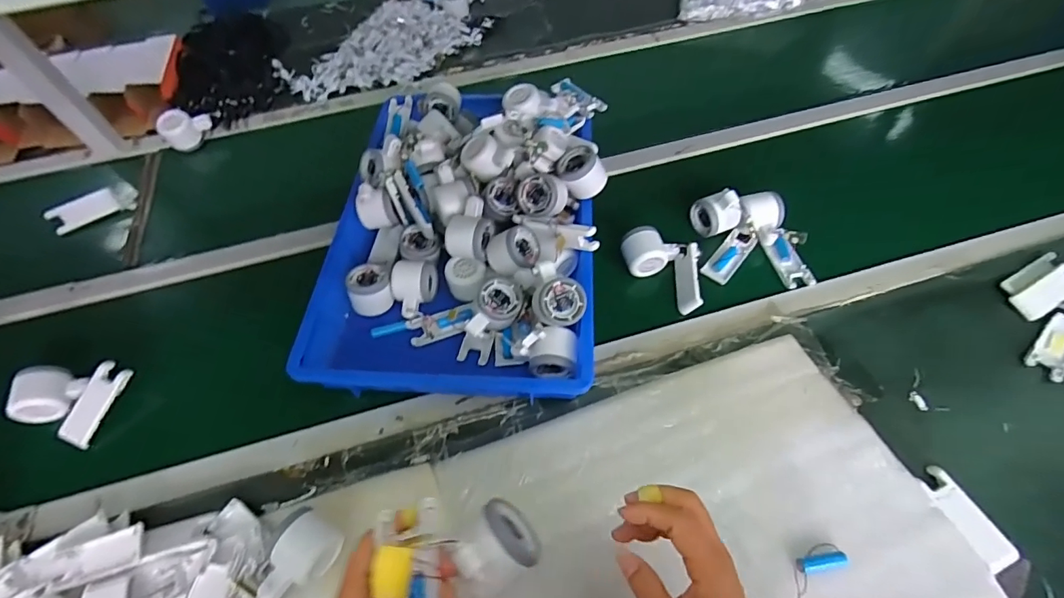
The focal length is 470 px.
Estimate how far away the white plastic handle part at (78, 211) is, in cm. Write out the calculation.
Edges: (46, 219), (113, 191)
Physical size ≈ 12.6 cm
Size in the image = √((113 - 46)² + (219 - 191)²) = 73 px
Depth = focal length · physical size / size in the image = 470 · 12.6 / 73 = 81.1 cm
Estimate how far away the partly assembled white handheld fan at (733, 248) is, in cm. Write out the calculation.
Edges: (698, 199), (730, 278)
Physical size ≈ 12.5 cm
Size in the image = √((730 - 698)² + (278 - 199)²) = 85 px
Depth = focal length · physical size / size in the image = 470 · 12.5 / 85 = 69.1 cm
